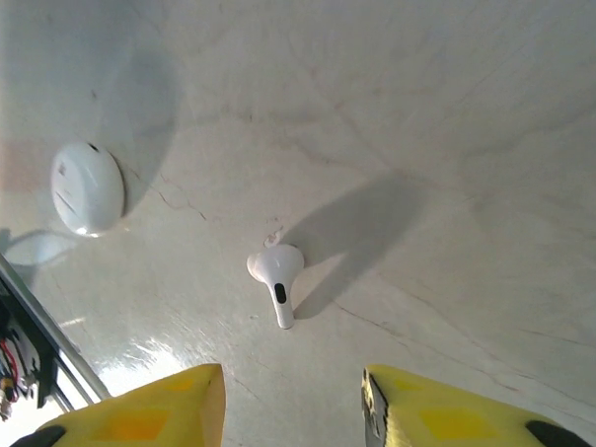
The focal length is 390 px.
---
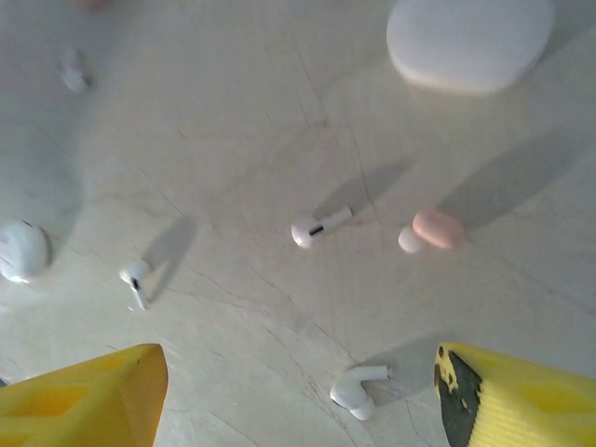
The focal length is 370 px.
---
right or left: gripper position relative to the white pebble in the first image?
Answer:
Right.
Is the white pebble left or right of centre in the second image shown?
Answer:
Right.
